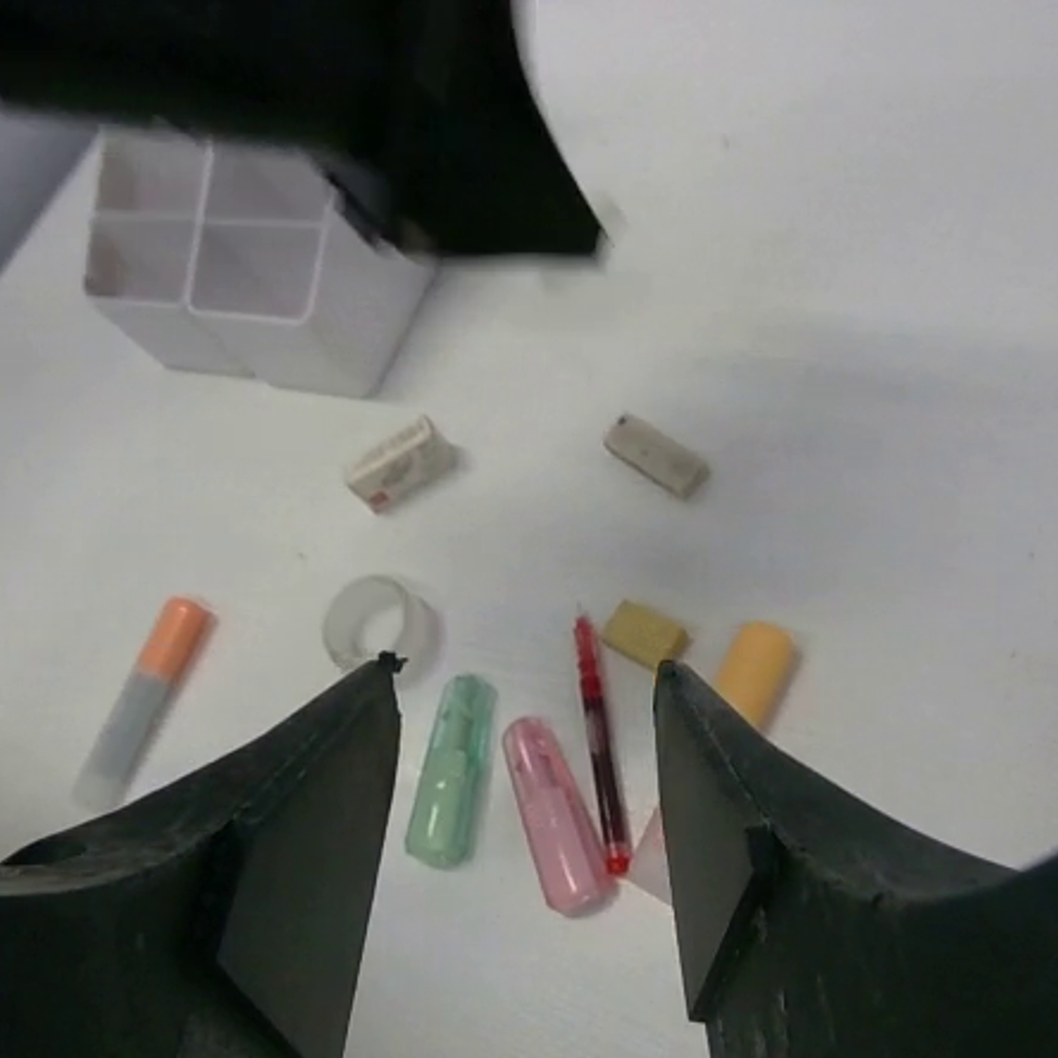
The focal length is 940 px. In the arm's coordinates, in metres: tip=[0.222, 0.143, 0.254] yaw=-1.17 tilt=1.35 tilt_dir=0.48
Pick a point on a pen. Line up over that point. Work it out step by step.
Pen: at (611, 799)
Going straight down, the gripper lands at: (766, 887)
Offset right in the image ≈ -0.061 m
Offset up in the image ≈ 0.038 m
Image right, in the arm's axes = (cos(yaw), sin(yaw)) = (cos(-1.17), sin(-1.17)) = (0.390, -0.921)
Image up, in the arm's axes = (-sin(yaw), cos(yaw)) = (0.921, 0.390)
Move = offset right * image right + offset up * image up = -0.061 * (0.390, -0.921) + 0.038 * (0.921, 0.390) = (0.011, 0.071) m
New position = tip + move = (0.222, 0.143) + (0.011, 0.071) = (0.233, 0.214) m
Distance to move = sqrt(0.011^2 + 0.071^2) = 0.072 m
Lined up to begin with (within 0.02 m)? 0.072 >= 0.02, so no
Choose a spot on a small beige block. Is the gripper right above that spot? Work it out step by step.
Small beige block: at (637, 632)
Going straight down, the gripper lands at: (766, 887)
Offset right in the image ≈ -0.046 m
Offset up in the image ≈ 0.107 m
Image right, in the arm's axes = (cos(yaw), sin(yaw)) = (cos(-1.17), sin(-1.17)) = (0.390, -0.921)
Image up, in the arm's axes = (-sin(yaw), cos(yaw)) = (0.921, 0.390)
Move = offset right * image right + offset up * image up = -0.046 * (0.390, -0.921) + 0.107 * (0.921, 0.390) = (0.081, 0.084) m
New position = tip + move = (0.222, 0.143) + (0.081, 0.084) = (0.303, 0.227) m
Distance to move = sqrt(0.081^2 + 0.084^2) = 0.117 m
Lined up (within 0.02 m)? 0.117 >= 0.02, so no
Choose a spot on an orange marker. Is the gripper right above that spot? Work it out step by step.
Orange marker: at (182, 630)
Going straight down, the gripper lands at: (766, 887)
Offset right in the image ≈ -0.296 m
Offset up in the image ≈ 0.140 m
Image right, in the arm's axes = (cos(yaw), sin(yaw)) = (cos(-1.17), sin(-1.17)) = (0.390, -0.921)
Image up, in the arm's axes = (-sin(yaw), cos(yaw)) = (0.921, 0.390)
Move = offset right * image right + offset up * image up = -0.296 * (0.390, -0.921) + 0.140 * (0.921, 0.390) = (0.014, 0.327) m
New position = tip + move = (0.222, 0.143) + (0.014, 0.327) = (0.236, 0.470) m
Distance to move = sqrt(0.014^2 + 0.327^2) = 0.327 m
Lined up (within 0.02 m)? 0.327 >= 0.02, so no
